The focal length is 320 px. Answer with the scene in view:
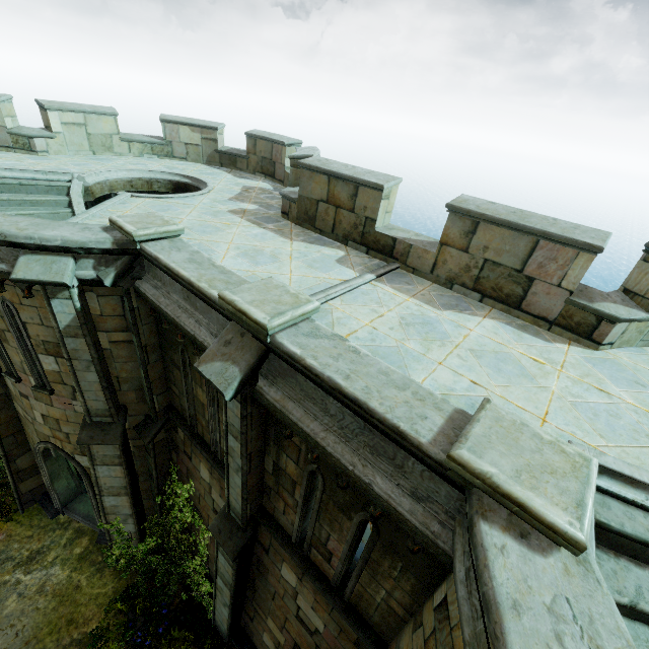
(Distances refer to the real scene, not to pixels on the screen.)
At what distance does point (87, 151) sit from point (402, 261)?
12.4 metres

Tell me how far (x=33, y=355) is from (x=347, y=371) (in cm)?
774

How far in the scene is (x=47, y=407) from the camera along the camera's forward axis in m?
8.34

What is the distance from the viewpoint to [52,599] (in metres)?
9.38

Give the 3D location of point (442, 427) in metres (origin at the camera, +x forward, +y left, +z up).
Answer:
(3.07, -1.12, -0.97)

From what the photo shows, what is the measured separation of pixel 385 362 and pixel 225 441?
330 centimetres

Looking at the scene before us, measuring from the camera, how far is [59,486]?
10703 millimetres

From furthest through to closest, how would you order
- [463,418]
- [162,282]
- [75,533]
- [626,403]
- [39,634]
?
[75,533] > [39,634] > [162,282] > [626,403] > [463,418]

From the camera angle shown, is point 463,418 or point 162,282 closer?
point 463,418

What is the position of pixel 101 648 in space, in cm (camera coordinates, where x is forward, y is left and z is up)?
(859, 589, -858)

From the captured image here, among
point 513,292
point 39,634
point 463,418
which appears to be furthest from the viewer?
point 39,634

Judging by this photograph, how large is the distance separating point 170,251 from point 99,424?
5317 mm

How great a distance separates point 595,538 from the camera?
9.73 feet

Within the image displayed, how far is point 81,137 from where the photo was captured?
1142 cm

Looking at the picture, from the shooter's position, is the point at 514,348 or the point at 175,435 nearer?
the point at 514,348

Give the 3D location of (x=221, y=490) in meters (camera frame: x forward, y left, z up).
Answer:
(7.72, 2.45, -3.95)

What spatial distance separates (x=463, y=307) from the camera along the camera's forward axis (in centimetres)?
562

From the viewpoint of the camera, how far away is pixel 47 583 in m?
9.70

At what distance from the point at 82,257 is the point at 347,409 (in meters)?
5.50

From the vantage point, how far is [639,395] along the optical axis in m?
4.19

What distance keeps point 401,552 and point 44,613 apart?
1144cm

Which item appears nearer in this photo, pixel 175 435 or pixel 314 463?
pixel 314 463

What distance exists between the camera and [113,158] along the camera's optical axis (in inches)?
467
